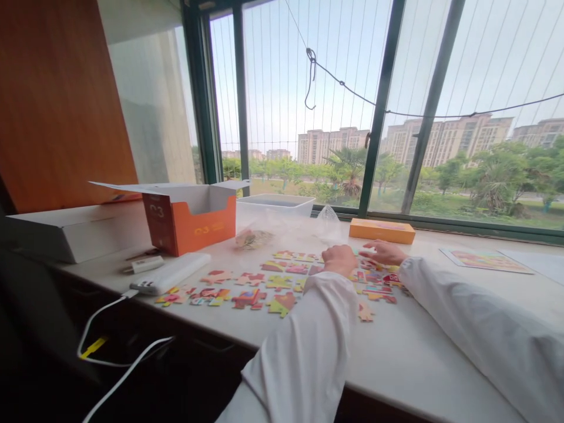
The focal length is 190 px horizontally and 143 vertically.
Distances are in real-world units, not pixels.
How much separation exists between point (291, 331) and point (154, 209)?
50.2 cm

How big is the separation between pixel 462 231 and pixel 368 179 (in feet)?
1.770

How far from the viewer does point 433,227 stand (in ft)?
2.519

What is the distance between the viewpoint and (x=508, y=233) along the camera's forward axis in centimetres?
65.6

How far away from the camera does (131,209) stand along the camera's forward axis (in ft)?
2.376

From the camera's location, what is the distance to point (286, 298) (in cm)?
36.8

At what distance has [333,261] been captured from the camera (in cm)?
38.5

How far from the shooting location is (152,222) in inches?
22.68

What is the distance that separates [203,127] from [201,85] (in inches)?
9.92

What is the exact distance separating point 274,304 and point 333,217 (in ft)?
1.615

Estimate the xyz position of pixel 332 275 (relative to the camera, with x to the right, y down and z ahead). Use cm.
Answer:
(9.1, 15.2, 32.7)

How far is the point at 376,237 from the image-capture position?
0.634m

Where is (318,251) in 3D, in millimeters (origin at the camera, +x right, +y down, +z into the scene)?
(115, 163, 574)

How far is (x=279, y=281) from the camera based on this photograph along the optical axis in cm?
42.6

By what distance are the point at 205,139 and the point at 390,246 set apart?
1.179 m

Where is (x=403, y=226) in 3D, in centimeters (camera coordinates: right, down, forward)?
(47.4, 7.8, 66.3)

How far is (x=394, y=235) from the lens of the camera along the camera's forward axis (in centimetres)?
60.8
